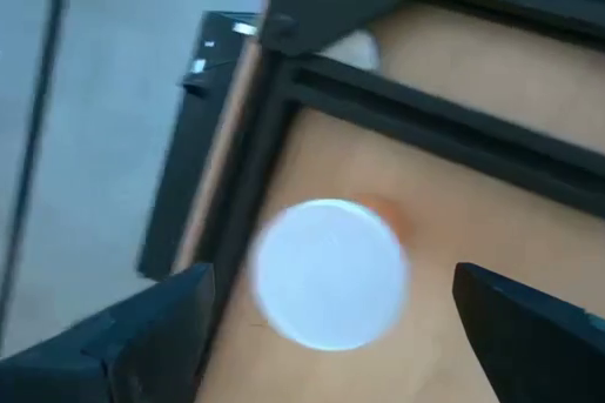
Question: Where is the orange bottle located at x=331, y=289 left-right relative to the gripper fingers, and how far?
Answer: 2 mm to the left

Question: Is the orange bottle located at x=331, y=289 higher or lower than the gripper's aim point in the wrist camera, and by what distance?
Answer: 5 mm down

